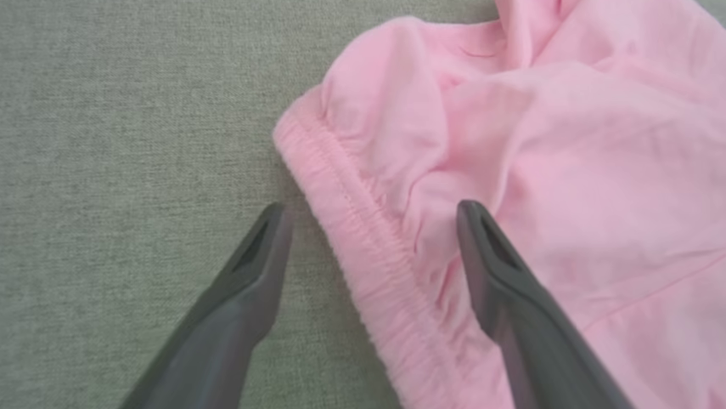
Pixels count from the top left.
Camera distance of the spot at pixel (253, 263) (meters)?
It's roughly 0.084 meters from the lens.
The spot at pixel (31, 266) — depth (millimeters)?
124 millimeters from the camera.
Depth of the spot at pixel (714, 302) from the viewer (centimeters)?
It's roughly 15.2 centimeters from the lens.
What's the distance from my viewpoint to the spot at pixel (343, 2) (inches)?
About 7.9 inches from the camera.
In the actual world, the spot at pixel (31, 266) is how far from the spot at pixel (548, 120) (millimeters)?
173 millimeters or so.
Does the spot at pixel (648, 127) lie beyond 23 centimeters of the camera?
nope
